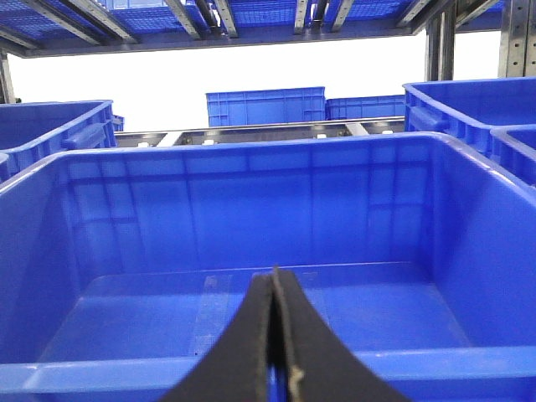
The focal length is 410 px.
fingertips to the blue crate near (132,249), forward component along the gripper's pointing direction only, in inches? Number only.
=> 13.5
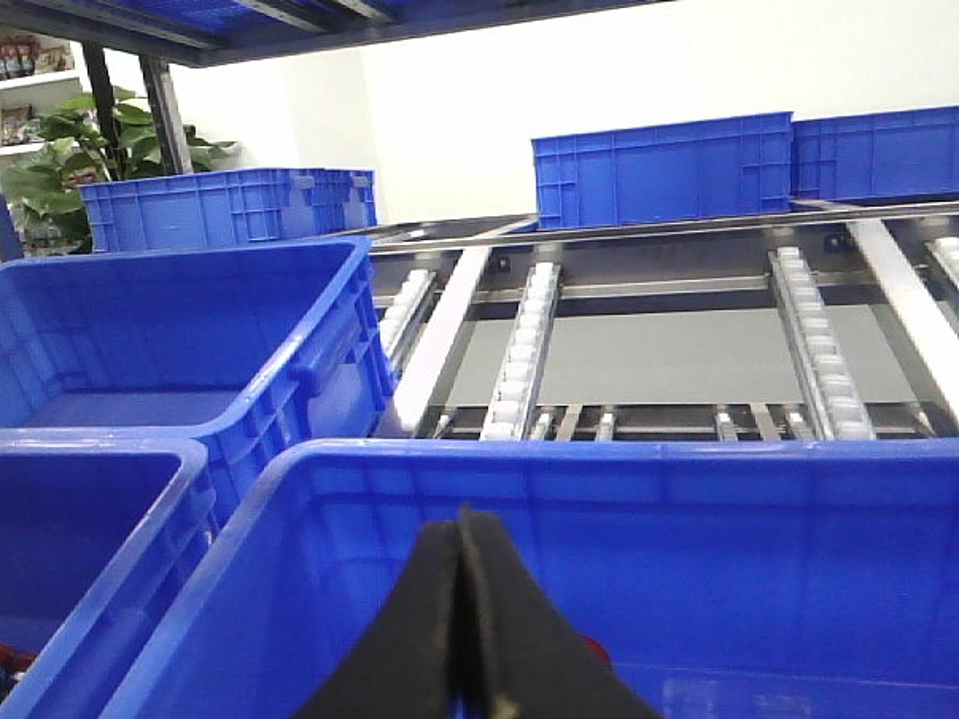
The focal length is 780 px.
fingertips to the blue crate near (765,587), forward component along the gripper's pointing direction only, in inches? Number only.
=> 10.2
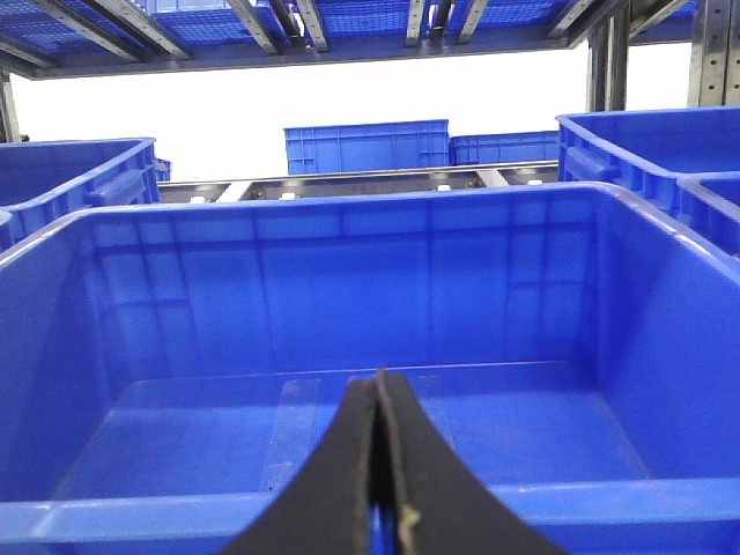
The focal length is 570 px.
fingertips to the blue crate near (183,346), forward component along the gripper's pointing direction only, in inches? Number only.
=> 13.5
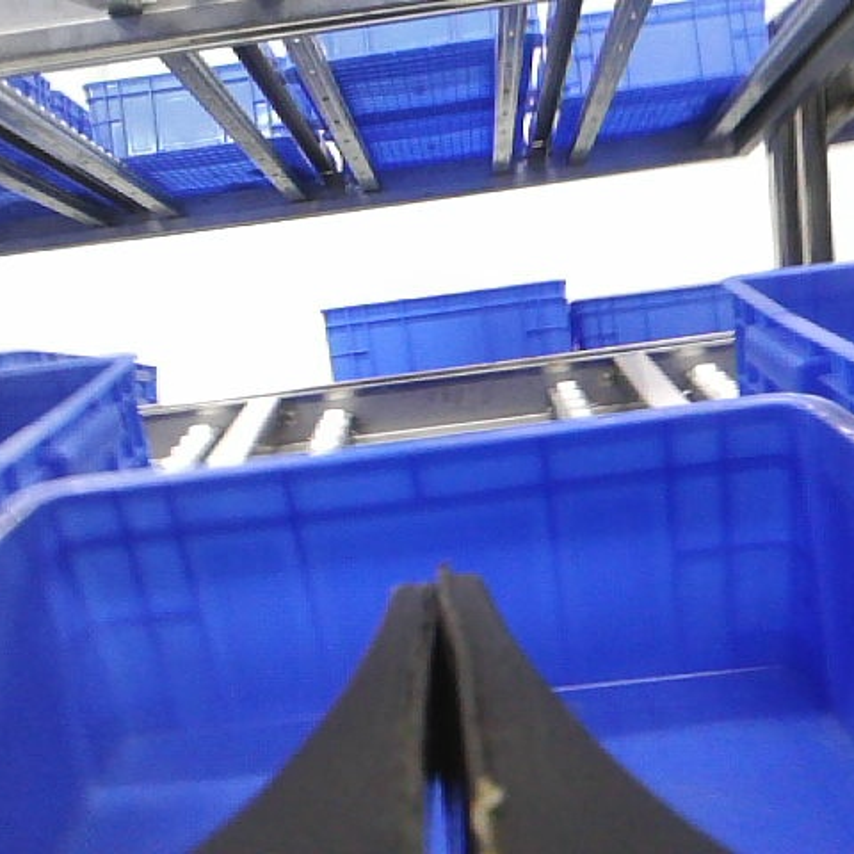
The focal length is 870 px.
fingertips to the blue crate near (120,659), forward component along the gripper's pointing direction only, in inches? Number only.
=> 12.8
